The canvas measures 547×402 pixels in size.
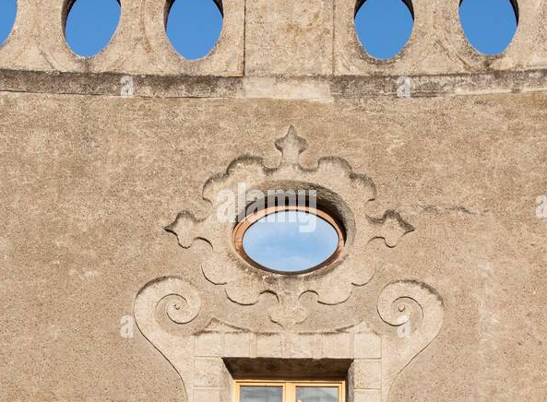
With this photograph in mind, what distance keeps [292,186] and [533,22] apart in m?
2.17

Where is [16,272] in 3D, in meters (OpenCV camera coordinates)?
(-1.76, 0.49, 13.02)

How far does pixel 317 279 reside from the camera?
1295cm

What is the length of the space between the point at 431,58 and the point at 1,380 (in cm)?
383

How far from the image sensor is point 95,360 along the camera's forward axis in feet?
41.8

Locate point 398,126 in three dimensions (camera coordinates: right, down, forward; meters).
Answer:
(0.88, -0.52, 13.40)

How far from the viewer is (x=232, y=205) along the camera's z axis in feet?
43.3

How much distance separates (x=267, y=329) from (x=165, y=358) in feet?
2.34

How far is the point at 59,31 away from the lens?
13.9 m

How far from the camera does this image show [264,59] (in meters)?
13.7

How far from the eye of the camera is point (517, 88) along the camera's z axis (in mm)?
13454

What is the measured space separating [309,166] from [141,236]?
127cm

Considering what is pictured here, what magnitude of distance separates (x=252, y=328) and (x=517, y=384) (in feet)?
5.93

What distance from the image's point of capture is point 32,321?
1288cm

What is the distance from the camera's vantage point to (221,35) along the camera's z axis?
13910mm

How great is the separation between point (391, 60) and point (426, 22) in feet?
1.28

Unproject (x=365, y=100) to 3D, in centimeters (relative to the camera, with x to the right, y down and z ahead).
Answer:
(65, -72, 1353)

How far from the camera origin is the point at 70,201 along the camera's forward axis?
13.2m
